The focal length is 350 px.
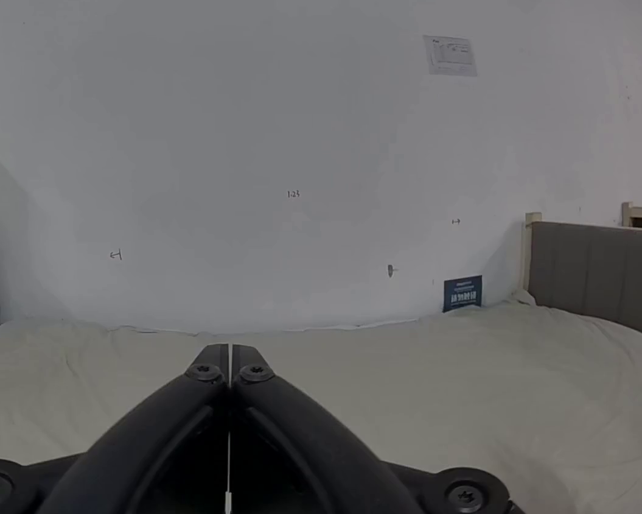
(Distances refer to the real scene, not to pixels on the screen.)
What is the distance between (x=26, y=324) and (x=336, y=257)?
1123mm

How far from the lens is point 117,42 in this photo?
948 millimetres

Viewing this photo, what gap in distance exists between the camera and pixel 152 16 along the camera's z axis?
3.131ft

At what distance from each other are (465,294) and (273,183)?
0.85m

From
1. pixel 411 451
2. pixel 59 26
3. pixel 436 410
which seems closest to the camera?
pixel 411 451

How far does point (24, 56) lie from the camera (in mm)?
872

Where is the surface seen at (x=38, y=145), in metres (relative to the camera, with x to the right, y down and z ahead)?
(-1.062, -0.394, 0.959)

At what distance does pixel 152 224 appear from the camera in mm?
1084

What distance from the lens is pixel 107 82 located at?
97.0 centimetres

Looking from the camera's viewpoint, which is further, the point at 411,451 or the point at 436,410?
the point at 436,410

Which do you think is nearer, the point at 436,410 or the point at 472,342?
the point at 436,410

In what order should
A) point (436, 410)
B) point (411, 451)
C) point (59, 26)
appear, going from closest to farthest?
1. point (411, 451)
2. point (436, 410)
3. point (59, 26)

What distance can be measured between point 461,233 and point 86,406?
128.6 cm

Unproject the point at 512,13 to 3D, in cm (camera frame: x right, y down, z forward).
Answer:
(96.0, -101.7, 119.0)

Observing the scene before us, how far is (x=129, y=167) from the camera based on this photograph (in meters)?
1.04

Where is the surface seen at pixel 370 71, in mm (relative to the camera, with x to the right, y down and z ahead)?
(207, -647, 1127)

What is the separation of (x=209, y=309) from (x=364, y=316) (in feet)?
1.79

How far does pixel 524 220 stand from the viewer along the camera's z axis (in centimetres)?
128.9

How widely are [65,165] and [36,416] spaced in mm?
928

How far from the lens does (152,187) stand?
1.06 m

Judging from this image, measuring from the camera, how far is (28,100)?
36.05 inches

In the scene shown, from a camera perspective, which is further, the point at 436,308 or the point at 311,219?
the point at 436,308

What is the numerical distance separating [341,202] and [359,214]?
0.07 m
